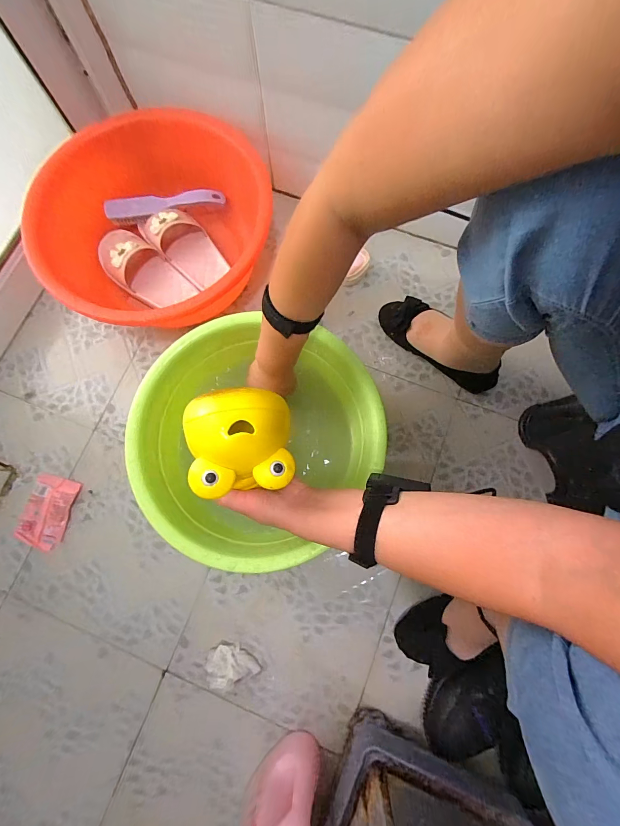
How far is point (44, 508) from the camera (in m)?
0.562
